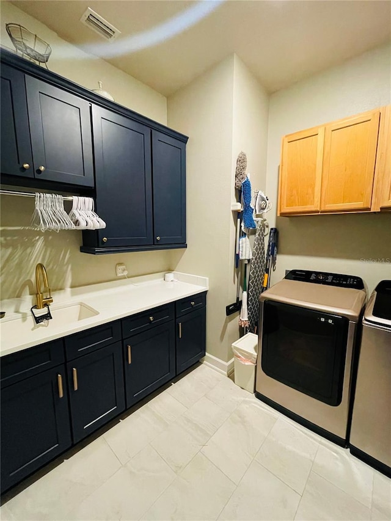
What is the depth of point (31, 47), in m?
1.342
